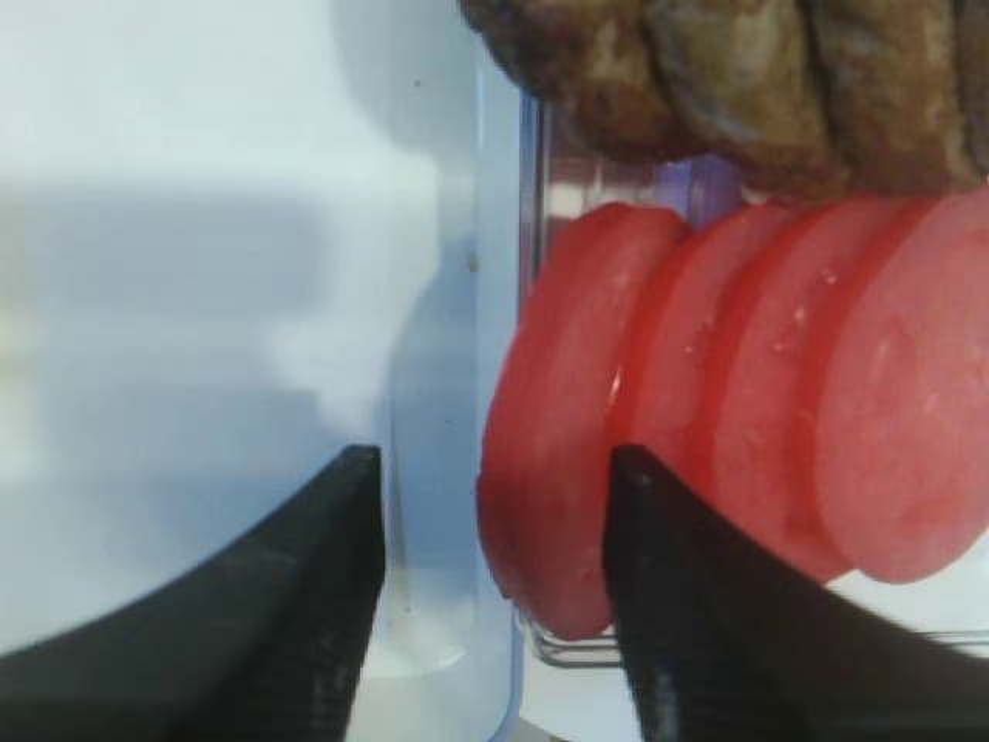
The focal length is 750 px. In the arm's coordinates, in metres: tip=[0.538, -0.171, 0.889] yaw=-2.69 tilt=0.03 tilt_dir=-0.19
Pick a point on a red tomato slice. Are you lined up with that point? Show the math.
Red tomato slice: pixel (544, 467)
Going straight down, the gripper lands at: (496, 502)
Gap right in the image: about 0.007 m
Gap up in the image: about 0.010 m
Image right, in the arm's axes = (cos(yaw), sin(yaw)) = (cos(-2.69), sin(-2.69)) = (-0.900, -0.436)
Image up, in the arm's axes = (-sin(yaw), cos(yaw)) = (0.436, -0.900)
Move = gap right * image right + gap up * image up = 0.007 * (-0.900, -0.436) + 0.010 * (0.436, -0.900) = (-0.002, -0.012) m
Target = tip + move = (0.538, -0.171) + (-0.002, -0.012) = (0.536, -0.183) m
Distance to move = sqrt((-0.002)^2 + (-0.012)^2) = 0.012 m
Lined up (within 0.02 m)? 0.012 < 0.02, so yes
